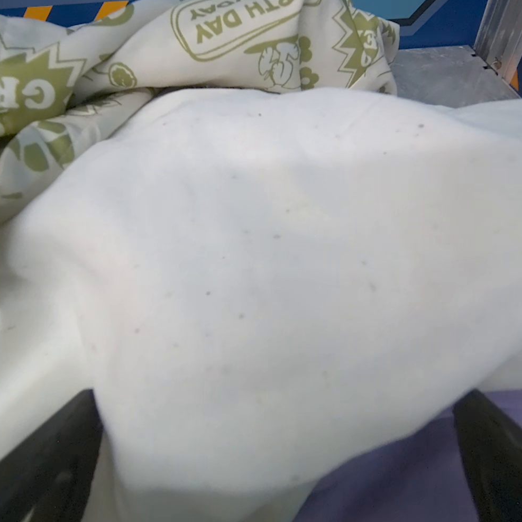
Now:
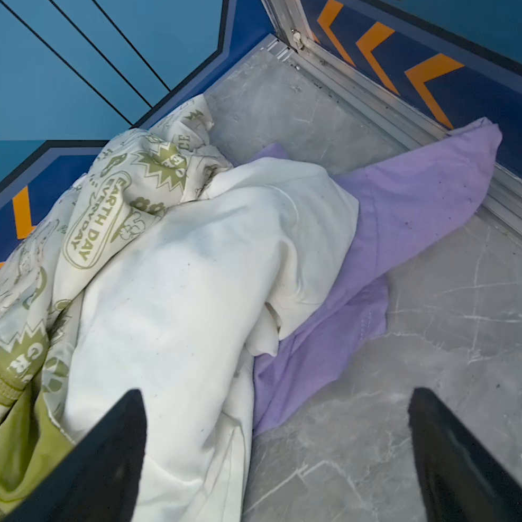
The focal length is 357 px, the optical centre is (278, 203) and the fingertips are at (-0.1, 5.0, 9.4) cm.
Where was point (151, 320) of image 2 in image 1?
[290, 172]
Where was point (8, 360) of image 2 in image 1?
out of view
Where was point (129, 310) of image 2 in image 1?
[252, 131]
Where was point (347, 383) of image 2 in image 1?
out of view
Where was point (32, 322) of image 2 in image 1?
[67, 50]
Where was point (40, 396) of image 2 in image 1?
out of view
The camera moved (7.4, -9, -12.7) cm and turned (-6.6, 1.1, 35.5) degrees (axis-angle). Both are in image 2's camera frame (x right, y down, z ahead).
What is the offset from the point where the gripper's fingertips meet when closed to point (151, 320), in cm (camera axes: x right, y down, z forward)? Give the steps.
Same point in image 1: (290, 172)
Lens distortion: small
Corrected for the turn = (290, 172) rotated by (6.6, -1.1, -35.5) degrees = (251, 133)
Parallax in y = 133 − 320 = -187 px
Pixels from centre = 133 − 203 = -70 px
Depth = (focal length × move down − pixels from centre × move ahead) / parallax = (357 × (-9) − (-70) × (-12.7)) / (-187) = (-3213 − 889) / (-187) = -4102 / (-187) = 21.9 cm
Right of the camera ≈ -7.8 cm
Down from the camera ≈ 6.7 cm
Offset = (right, down, depth) − fingertips = (-7.8, 6.7, 21.9) − (-0.1, 5.0, 9.4) = (-7.7, 1.7, 12.5) cm
Between the fingers? no
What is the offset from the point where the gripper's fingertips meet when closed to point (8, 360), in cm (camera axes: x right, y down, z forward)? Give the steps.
Same point in image 1: out of view, so can't triangulate
Estimated depth ≈ 24.1 cm
Right of the camera ≈ -18.2 cm
Down from the camera ≈ 10.0 cm
Offset = (right, down, depth) − fingertips = (-18.2, 10.0, 24.1) − (-0.1, 5.0, 9.4) = (-18.1, 5.0, 14.7) cm
Between the fingers? no
